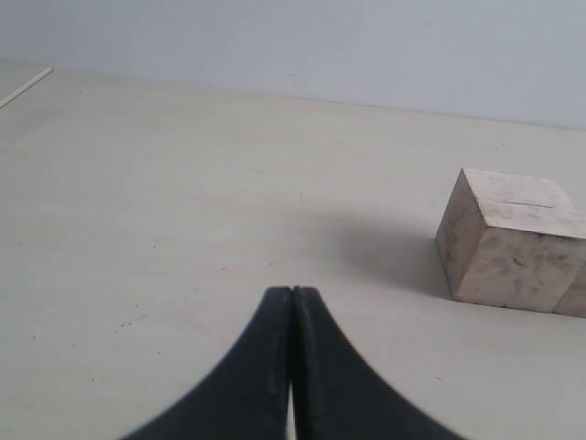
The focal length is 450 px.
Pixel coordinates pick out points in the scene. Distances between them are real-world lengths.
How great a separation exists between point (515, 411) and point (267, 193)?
277 mm

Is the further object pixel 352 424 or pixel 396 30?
pixel 396 30

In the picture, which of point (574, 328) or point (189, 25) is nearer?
point (574, 328)

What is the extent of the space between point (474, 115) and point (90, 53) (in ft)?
1.88

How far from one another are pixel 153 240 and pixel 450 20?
469 mm

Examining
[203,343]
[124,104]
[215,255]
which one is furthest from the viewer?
[124,104]

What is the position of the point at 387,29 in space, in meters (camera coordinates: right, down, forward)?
(0.129, -0.227, 0.606)

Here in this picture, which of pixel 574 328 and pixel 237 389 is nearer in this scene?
pixel 237 389

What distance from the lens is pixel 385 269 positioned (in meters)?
0.38

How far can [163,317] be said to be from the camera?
1.059 ft

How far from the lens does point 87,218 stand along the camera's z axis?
15.93 inches

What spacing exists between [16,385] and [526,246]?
0.34 m

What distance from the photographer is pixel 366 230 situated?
421 mm

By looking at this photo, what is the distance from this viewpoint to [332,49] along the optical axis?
2.059 feet

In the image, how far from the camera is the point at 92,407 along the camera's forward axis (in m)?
0.27

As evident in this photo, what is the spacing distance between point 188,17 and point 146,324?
0.46 meters

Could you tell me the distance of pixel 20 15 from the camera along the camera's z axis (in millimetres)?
650

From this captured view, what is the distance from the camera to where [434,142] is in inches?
23.20

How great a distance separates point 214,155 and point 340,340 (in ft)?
1.45

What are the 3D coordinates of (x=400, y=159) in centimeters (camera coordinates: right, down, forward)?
(13.2, -4.9, 54.6)

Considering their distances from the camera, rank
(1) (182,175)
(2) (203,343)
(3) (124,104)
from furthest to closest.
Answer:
(3) (124,104) → (1) (182,175) → (2) (203,343)

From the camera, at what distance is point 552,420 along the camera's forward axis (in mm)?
278

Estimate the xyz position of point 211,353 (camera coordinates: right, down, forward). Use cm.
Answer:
(-5.3, 10.2, 30.1)
